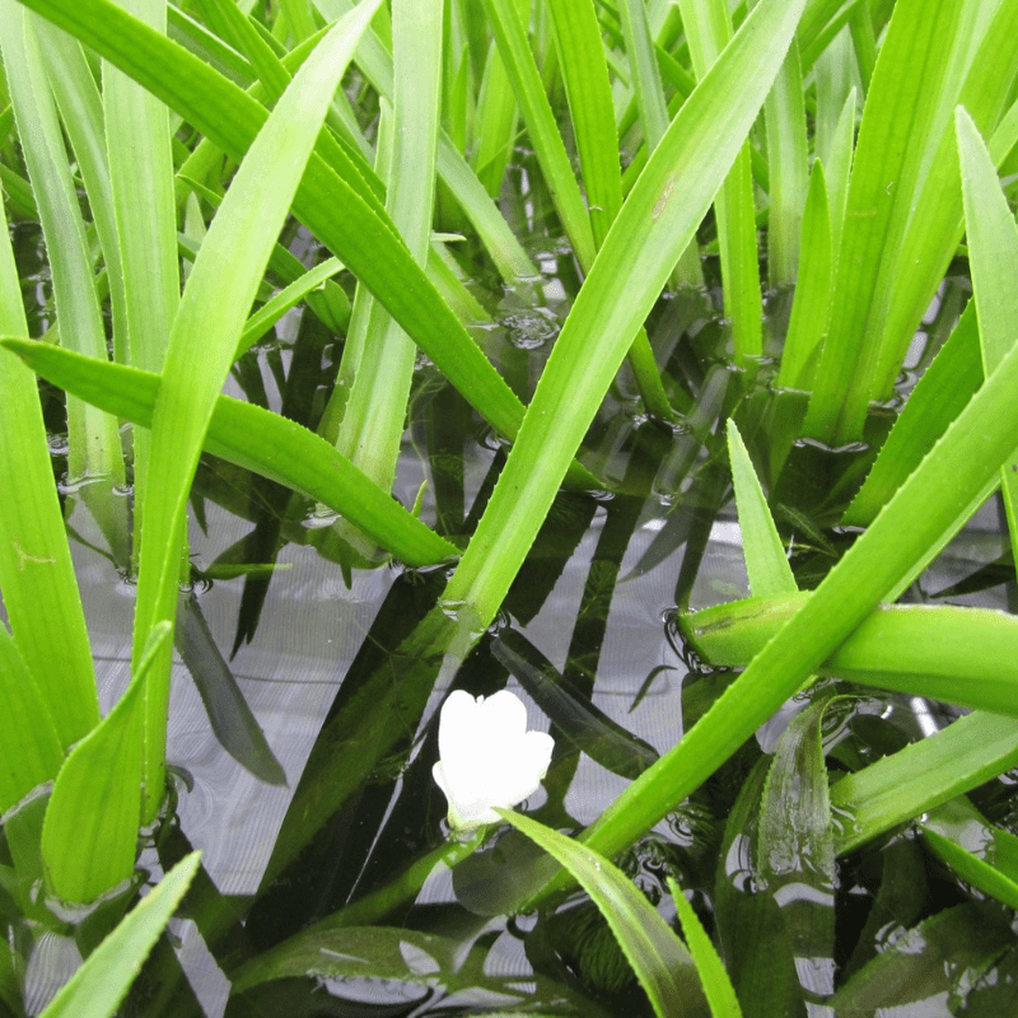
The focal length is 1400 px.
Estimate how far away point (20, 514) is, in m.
0.43
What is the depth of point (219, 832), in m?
0.46
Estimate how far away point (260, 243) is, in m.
0.40
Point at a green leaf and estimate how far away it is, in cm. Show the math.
Pixel: (101, 798)
Edge pixels: (68, 900), (162, 622)
Apparent size = sqrt((162 - 68)**2 + (900 - 622)**2) = 293 px
Physical size ~ 8.5 cm
Distance = focal length * physical size / apparent size = 1400 * 8.5 / 293 = 40.6 cm
